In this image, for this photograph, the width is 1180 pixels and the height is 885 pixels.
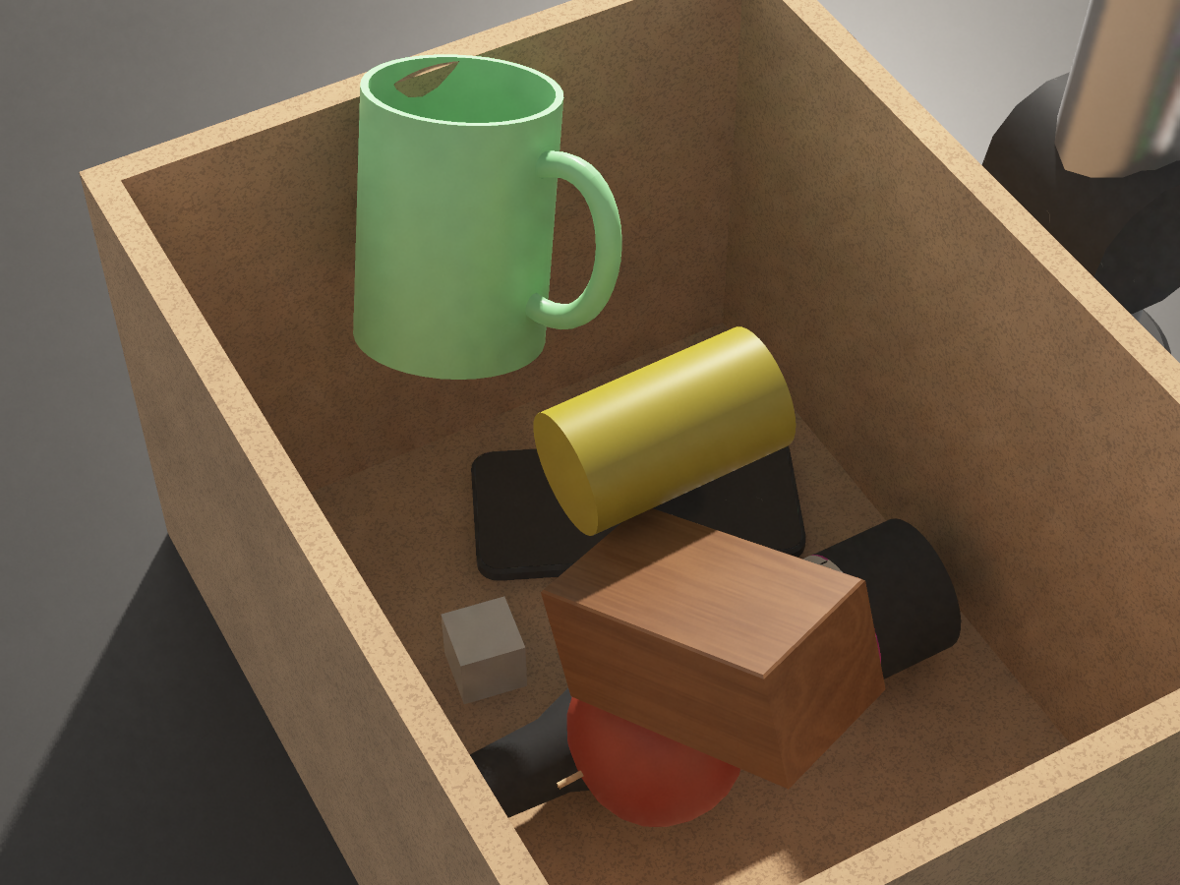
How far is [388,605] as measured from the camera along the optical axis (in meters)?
0.95

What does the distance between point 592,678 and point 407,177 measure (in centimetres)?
20.0

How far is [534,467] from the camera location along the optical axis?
1.00m

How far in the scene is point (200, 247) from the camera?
860mm

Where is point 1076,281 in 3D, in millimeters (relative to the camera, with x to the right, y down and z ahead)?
(175, -58, 779)

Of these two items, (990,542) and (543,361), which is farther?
(543,361)

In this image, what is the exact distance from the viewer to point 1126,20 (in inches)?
33.41

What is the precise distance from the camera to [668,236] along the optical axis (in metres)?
1.00

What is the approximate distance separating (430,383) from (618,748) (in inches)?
10.13

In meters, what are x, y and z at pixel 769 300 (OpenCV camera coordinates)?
(0.084, -0.066, 1.008)

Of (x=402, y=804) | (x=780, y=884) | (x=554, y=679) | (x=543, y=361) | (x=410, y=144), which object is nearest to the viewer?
(x=402, y=804)

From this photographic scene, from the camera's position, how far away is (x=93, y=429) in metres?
1.03

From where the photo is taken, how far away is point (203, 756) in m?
0.91

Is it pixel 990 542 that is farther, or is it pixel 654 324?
pixel 654 324

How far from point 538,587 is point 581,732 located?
169mm

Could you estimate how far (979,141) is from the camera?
1158 mm

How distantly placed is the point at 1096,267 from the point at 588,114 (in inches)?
8.76
